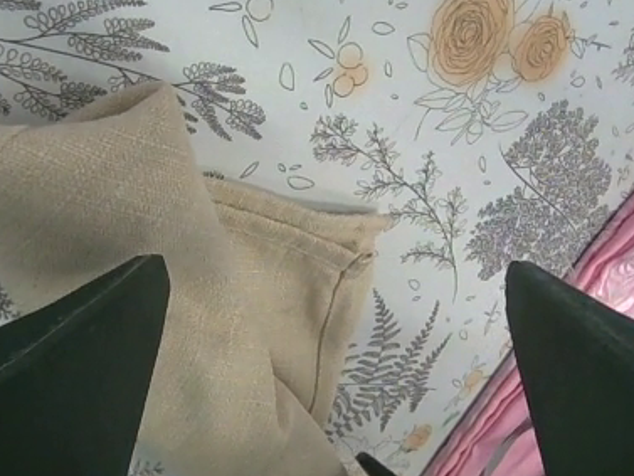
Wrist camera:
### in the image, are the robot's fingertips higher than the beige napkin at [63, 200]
no

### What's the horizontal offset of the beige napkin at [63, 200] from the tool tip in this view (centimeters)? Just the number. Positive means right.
-5.9

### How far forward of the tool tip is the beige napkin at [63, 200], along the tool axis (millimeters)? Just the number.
9

